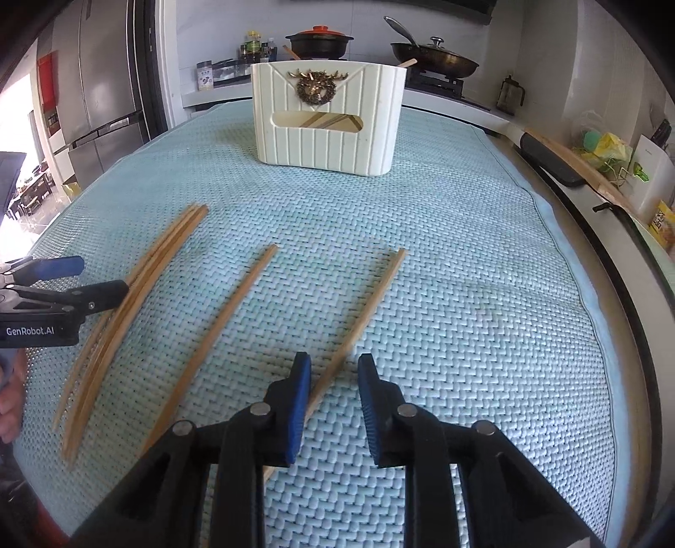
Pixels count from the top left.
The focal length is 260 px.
| the cream ribbed utensil holder at (329, 118) depth estimate (centimetres) | 21.4 |
| pixel (132, 434) z-depth (centimetres) | 8.9 |
| extra depth of pixel (550, 221) over pixel (542, 388) (centimetres) | 12.7 |
| range the cream ribbed utensil holder at (329, 118) to pixel (132, 434) (centimetres) | 29.3 |
| distance from camera to pixel (475, 202) (centimetres) | 24.6 |
